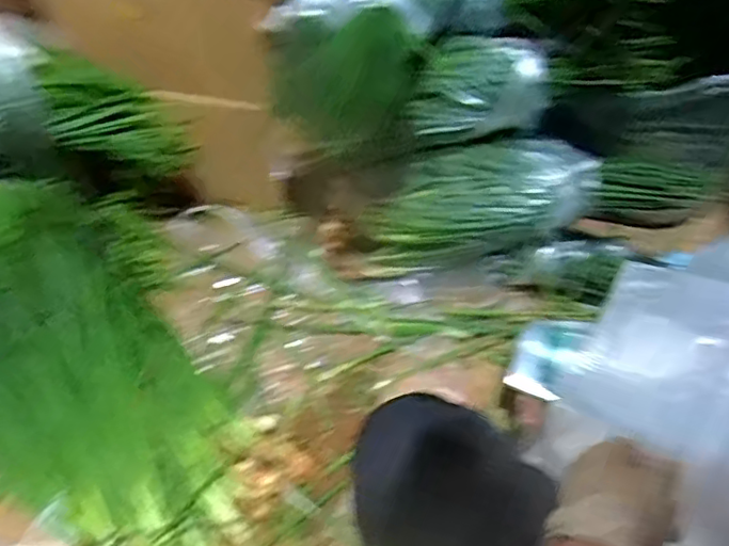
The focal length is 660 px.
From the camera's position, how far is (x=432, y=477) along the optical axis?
473 mm

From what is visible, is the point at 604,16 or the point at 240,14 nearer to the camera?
the point at 604,16

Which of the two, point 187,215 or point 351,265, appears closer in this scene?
point 351,265

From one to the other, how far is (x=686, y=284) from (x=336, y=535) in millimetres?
501

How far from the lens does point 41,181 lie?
90.0 centimetres

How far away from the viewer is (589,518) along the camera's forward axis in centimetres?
39.0

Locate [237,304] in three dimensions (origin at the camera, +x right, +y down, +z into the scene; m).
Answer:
(-0.200, 0.050, 1.058)

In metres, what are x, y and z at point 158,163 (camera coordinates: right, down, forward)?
(-0.299, -0.160, 0.983)

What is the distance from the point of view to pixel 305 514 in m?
0.812

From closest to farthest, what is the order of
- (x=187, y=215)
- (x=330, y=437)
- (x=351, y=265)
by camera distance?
(x=330, y=437)
(x=351, y=265)
(x=187, y=215)

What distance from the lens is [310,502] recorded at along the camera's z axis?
0.821 meters

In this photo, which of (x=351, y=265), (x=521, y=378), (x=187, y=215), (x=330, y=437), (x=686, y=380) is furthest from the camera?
(x=187, y=215)

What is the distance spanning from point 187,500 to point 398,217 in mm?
463

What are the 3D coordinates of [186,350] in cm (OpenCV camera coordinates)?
(-26.7, 11.6, 101.1)

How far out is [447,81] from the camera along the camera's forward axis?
2.829 feet

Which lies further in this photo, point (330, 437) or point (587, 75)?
point (330, 437)

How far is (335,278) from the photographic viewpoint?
104.1 centimetres

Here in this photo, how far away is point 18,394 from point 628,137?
86.3cm

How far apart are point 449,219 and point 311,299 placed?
0.268m

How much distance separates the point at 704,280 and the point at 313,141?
1.799ft

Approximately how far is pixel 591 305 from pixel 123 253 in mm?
746

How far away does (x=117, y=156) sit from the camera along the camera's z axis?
0.940m

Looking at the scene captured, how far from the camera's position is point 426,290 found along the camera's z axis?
1.029 metres
